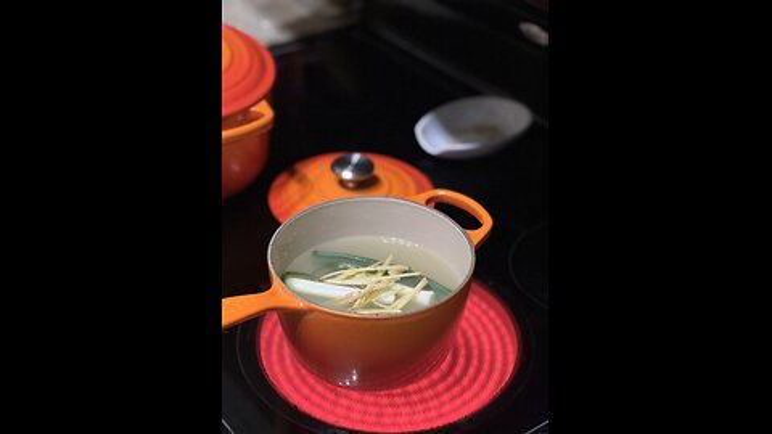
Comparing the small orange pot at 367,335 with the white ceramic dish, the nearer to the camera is the small orange pot.
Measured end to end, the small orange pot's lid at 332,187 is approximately 0.18 m.
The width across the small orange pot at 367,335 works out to 0.18 m.
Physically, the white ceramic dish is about 0.15 m in length.
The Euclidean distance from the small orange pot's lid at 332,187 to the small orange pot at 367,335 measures 0.38 m.
